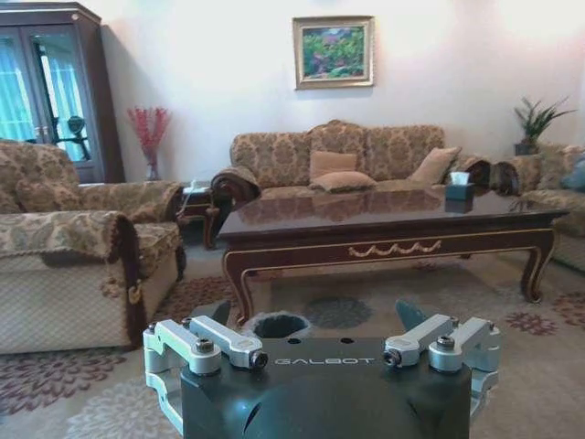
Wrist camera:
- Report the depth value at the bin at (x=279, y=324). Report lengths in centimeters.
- Somewhere near 141.3 cm.
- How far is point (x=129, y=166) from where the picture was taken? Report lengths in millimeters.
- About 3734 mm from the camera.
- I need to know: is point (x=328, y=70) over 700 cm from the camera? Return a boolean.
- False
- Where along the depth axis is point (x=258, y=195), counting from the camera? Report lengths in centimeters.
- I'd say 303.4 cm.
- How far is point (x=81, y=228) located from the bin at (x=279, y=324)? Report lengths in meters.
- roughly 0.855 m
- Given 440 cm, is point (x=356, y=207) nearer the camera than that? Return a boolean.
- True
